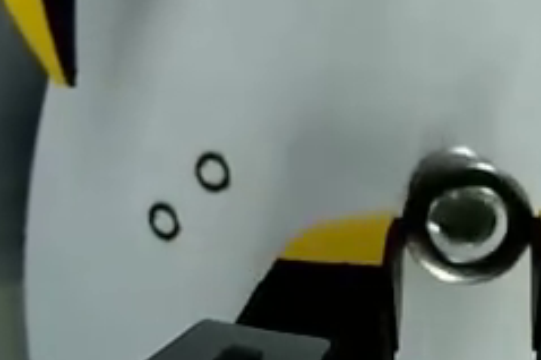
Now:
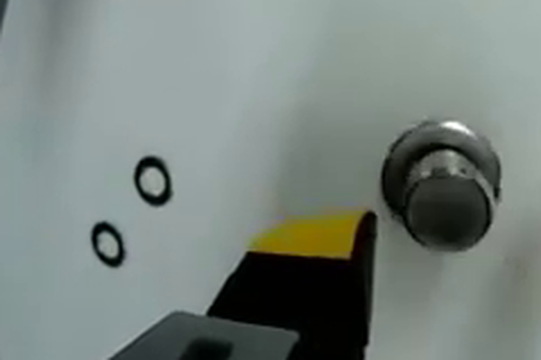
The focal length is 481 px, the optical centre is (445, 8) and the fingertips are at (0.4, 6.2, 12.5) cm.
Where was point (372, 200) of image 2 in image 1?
[397, 199]
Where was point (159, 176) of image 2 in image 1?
[219, 168]
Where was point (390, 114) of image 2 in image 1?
[415, 129]
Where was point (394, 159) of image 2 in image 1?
[424, 176]
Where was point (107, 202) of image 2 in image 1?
[166, 186]
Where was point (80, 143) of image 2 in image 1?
[142, 133]
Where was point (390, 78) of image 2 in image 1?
[419, 103]
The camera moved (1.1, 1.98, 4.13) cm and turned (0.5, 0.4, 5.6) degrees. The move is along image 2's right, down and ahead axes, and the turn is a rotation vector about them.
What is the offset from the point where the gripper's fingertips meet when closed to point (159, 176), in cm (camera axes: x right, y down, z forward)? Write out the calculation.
Match in image 1: (219, 168)
Lens distortion: too large to triangulate
Estimated depth ≈ 14.8 cm
Right of the camera ≈ -10.6 cm
Down from the camera ≈ 6.2 cm
Offset = (right, down, depth) − fingertips = (-10.6, 6.2, 14.8) − (0.4, 6.2, 12.5) = (-11.0, 0.0, 2.3) cm
Would the fingertips close on that exact spot? no
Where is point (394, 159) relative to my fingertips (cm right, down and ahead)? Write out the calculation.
Match in image 1: (424, 176)
Lens distortion: small
With the camera's turn undone = (424, 176) rotated by (-0.5, -0.4, -5.6) degrees = (437, 182)
Disparity in x = 437 − 394 = 43 px
Pixels from centre = 437 − 445 = -8 px
Depth = (focal length × move right − pixels from centre × move ahead) ÷ disparity = (481 × 1.1 − (-8) × 4.13) ÷ 43 = (529.1 − (-33.04)) ÷ 43 = 562.14 ÷ 43 = 13.1 cm
Right of the camera ≈ -1.4 cm
Down from the camera ≈ 4.3 cm
Offset = (right, down, depth) − fingertips = (-1.4, 4.3, 13.1) − (0.4, 6.2, 12.5) = (-1.8, -1.9, 0.6) cm
Would the fingertips close on that exact spot? no
